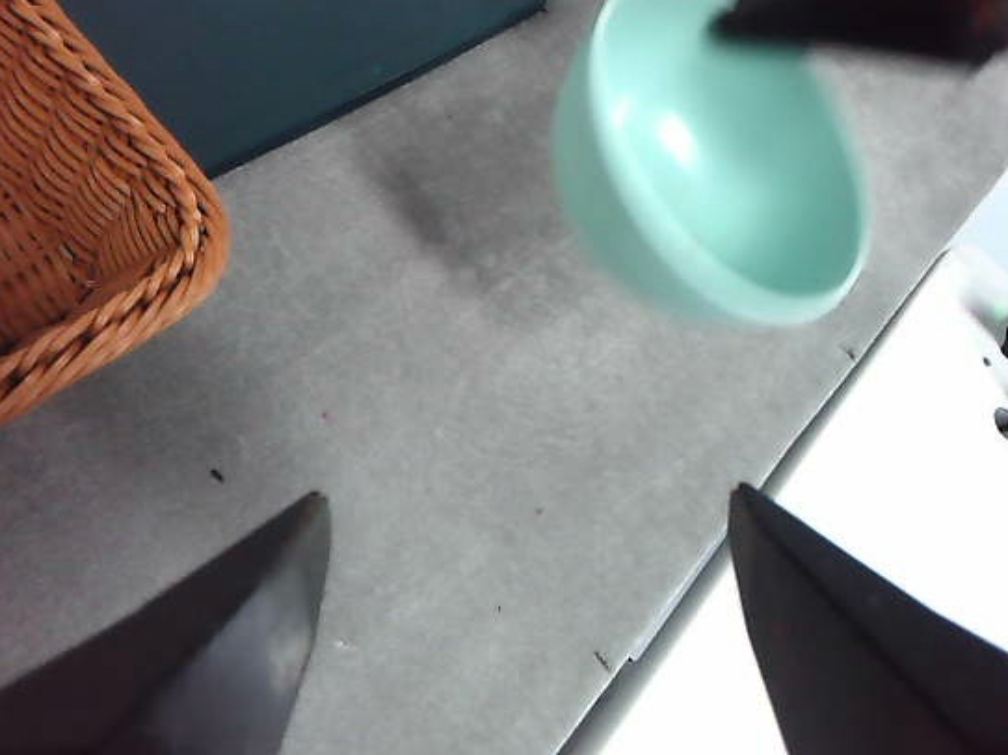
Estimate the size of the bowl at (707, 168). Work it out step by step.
True span ≈ 11.7 cm
Opposite edges: (592, 36), (834, 306)
Span in the image = √((834 - 592)² + (306 - 36)²) = 363 px
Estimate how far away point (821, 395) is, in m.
0.429
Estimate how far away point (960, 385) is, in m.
0.476
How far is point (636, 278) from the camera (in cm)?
27.7
